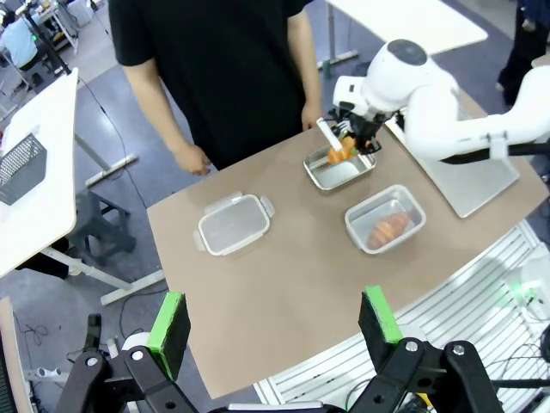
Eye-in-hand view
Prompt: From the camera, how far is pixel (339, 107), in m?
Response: 0.598

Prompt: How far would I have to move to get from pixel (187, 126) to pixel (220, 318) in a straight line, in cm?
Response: 185.6

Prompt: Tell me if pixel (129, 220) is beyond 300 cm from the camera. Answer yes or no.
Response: No

